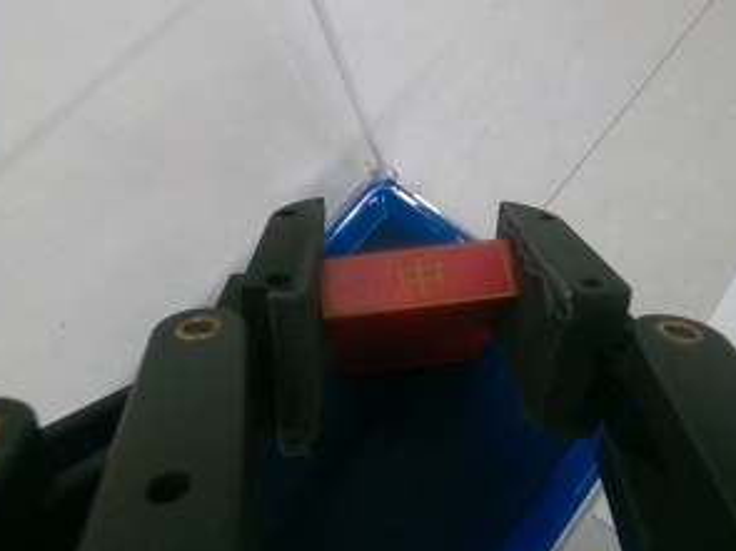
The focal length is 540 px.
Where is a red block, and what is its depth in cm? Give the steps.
Location: (415, 300)
Opposite edges: (325, 317), (514, 296)
Span in the image = √((514 − 325)² + (317 − 296)²) = 190 px
Actual span ≈ 3.5 cm
Depth = focal length × actual span / span in the image = 540 × 3.5 / 190 = 9.9 cm
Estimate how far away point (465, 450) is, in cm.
11.8
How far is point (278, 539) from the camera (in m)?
0.11
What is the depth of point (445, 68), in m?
0.17
